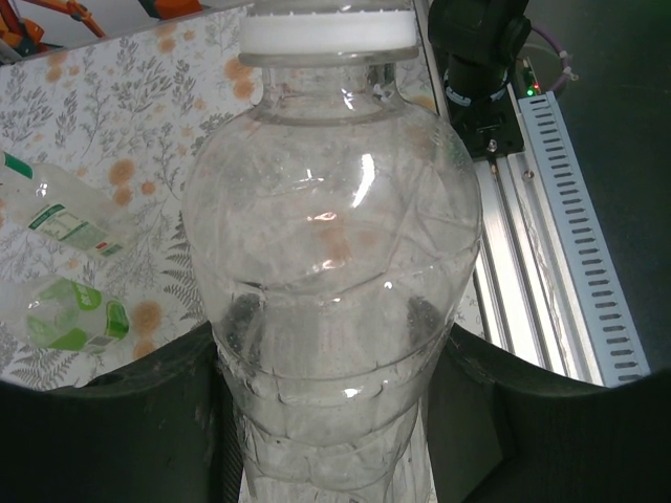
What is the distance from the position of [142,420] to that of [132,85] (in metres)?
0.678

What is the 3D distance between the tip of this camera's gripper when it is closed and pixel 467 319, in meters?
0.297

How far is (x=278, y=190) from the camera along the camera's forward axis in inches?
2.72

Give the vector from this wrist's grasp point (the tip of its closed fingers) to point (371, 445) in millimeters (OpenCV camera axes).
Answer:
(7, 20, -68)

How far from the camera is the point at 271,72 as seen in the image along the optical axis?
0.070m

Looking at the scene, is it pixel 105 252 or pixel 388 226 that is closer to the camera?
pixel 388 226

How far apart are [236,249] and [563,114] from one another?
50.6 centimetres

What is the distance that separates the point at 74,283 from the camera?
1.327 feet

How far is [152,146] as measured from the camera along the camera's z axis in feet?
1.859

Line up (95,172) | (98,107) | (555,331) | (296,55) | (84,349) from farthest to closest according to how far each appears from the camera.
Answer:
(98,107)
(95,172)
(84,349)
(555,331)
(296,55)

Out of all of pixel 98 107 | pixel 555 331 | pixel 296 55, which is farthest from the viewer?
pixel 98 107

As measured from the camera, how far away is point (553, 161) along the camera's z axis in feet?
1.463

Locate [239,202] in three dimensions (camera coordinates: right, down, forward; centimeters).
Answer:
(-1.6, -0.9, 7.1)

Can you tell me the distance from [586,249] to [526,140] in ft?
0.453

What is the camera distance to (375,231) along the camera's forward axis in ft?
0.225

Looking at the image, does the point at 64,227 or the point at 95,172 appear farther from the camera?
the point at 95,172

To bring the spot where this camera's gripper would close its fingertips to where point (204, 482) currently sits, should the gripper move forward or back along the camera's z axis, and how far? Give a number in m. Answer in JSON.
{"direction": "back", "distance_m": 0.063}

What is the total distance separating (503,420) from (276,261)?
43 millimetres

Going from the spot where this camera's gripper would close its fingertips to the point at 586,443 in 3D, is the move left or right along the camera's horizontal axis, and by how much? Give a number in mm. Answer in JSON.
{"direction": "right", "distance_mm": 28}

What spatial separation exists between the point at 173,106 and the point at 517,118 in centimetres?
45.7

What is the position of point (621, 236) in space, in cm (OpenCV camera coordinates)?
(29.0, -1.6, 40.7)

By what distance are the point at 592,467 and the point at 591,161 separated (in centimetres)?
48.1

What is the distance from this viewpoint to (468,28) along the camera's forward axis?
0.371 metres

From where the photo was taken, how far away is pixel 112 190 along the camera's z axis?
0.555 metres

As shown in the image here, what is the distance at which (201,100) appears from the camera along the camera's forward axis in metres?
0.577

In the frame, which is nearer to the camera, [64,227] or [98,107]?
[64,227]

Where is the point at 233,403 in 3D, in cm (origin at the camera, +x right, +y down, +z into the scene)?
(-2.5, 3.8, 10.3)
